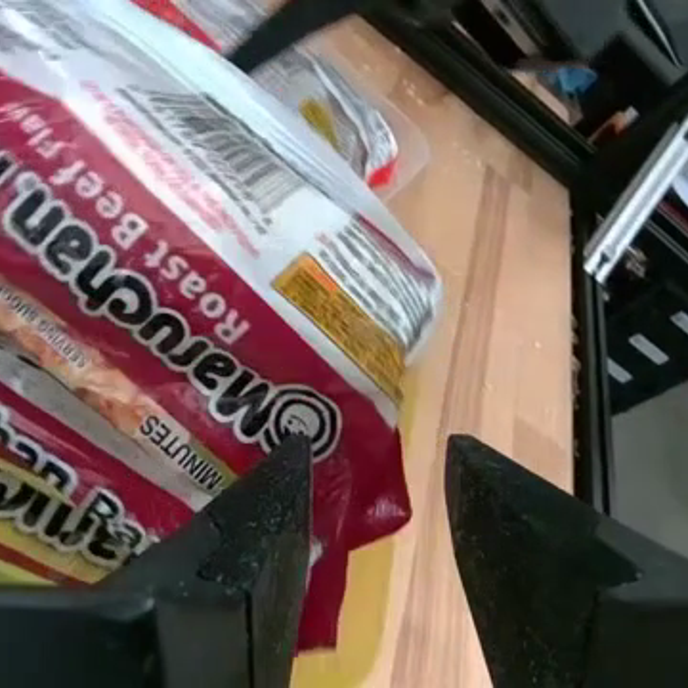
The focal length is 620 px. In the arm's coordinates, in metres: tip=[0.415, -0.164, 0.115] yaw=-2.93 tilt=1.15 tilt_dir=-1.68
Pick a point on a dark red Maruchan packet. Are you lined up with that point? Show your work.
Dark red Maruchan packet: at (180, 287)
Where the gripper would land, going straight down: (132, 623)
Offset right in the picture: about -0.037 m, after correcting for the viewing angle (in raw pixels, the point is right of the landing spot)
Offset up in the picture: about 0.031 m
Picture right, in the arm's axes = (cos(yaw), sin(yaw)) = (cos(-2.93), sin(-2.93)) = (-0.978, -0.210)
Picture up, in the arm's axes = (-sin(yaw), cos(yaw)) = (0.210, -0.978)
Move = offset right * picture right + offset up * picture up = -0.037 * (-0.978, -0.210) + 0.031 * (0.210, -0.978) = (0.043, -0.023) m
New position = tip + move = (0.415, -0.164) + (0.043, -0.023) = (0.458, -0.187) m
Distance to move = sqrt(0.043^2 + (-0.023)^2) = 0.049 m
Lined up (within 0.02 m)? 0.049 >= 0.02, so no
